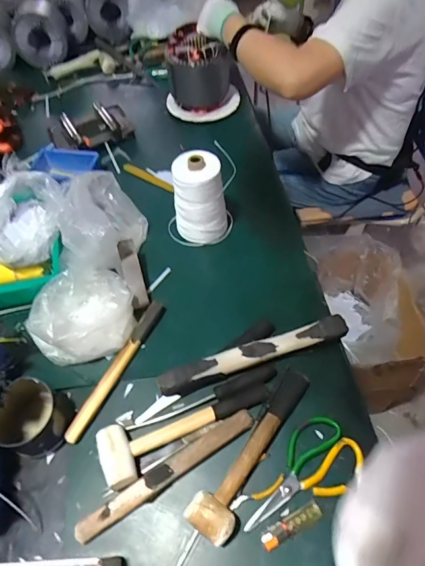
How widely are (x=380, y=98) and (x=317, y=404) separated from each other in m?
0.787

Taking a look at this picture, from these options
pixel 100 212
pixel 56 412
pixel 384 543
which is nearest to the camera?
pixel 384 543

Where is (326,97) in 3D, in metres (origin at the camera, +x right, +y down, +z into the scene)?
(0.295, -0.478, 1.007)

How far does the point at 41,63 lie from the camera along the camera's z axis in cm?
126.3

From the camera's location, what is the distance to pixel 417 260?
171.7 centimetres

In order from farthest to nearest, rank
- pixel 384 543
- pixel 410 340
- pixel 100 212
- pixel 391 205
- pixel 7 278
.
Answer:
1. pixel 391 205
2. pixel 410 340
3. pixel 7 278
4. pixel 100 212
5. pixel 384 543

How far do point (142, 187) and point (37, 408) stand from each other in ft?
1.746

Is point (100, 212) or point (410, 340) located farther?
point (410, 340)

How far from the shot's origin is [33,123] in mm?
1156

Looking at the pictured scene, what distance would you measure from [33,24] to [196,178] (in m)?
0.973

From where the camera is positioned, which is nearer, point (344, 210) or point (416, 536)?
point (416, 536)

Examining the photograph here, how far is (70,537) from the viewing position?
0.529 m

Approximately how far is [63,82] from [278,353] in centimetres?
115.3

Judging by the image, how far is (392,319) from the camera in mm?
1106

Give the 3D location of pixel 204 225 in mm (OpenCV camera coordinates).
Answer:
(-16, -111, 753)

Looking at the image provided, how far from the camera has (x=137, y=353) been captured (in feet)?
2.199

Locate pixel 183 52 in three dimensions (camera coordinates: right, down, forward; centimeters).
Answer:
(-7.2, -56.7, 95.9)

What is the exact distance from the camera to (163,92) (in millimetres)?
1203

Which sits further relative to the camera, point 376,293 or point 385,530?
point 376,293

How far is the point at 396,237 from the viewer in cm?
179.5

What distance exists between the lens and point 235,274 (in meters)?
0.833

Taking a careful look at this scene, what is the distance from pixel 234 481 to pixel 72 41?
5.085 ft

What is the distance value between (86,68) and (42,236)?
2.602 ft
